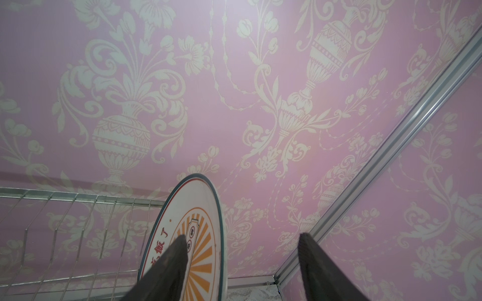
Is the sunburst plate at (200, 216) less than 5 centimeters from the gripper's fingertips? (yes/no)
No
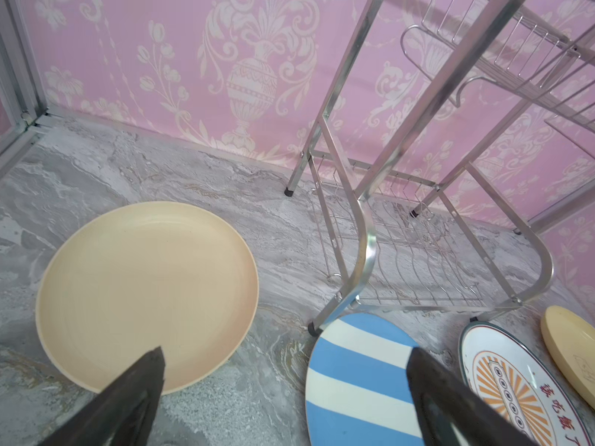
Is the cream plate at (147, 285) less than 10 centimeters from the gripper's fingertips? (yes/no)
No
